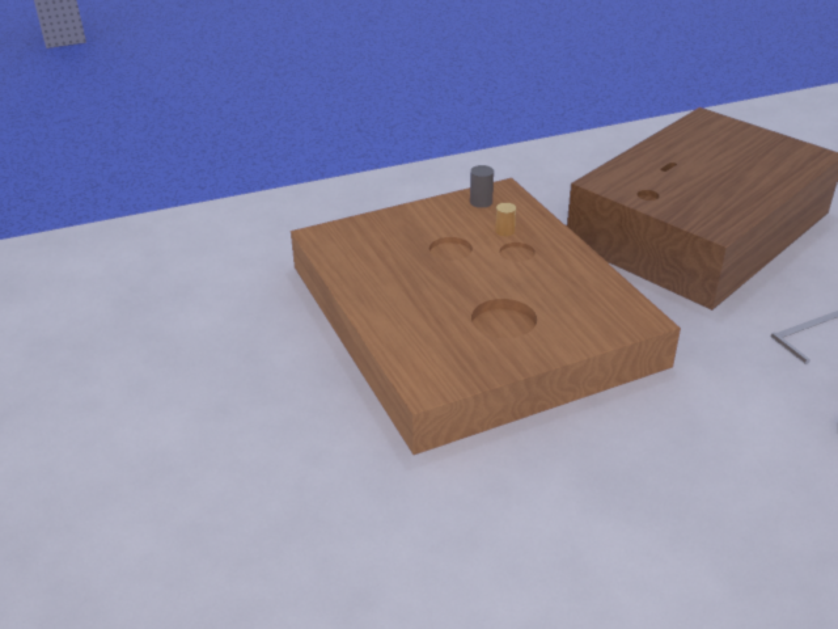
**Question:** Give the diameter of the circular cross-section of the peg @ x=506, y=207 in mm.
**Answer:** 14 millimetres.

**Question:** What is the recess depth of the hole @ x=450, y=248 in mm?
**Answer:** 5 millimetres.

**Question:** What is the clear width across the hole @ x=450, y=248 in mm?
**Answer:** 31 millimetres.

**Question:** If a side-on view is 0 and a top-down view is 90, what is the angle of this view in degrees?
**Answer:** 37°.

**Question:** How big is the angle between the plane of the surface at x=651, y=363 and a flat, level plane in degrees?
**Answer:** 90°.

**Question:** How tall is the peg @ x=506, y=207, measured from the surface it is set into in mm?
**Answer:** 20 millimetres.

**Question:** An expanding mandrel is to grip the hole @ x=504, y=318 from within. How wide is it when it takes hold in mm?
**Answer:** 42 millimetres.

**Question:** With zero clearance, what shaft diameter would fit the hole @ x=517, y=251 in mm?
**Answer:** 25 millimetres.

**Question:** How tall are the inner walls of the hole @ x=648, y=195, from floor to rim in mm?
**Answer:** 5 millimetres.

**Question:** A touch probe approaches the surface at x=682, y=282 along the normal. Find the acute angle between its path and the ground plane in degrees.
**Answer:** 0°.

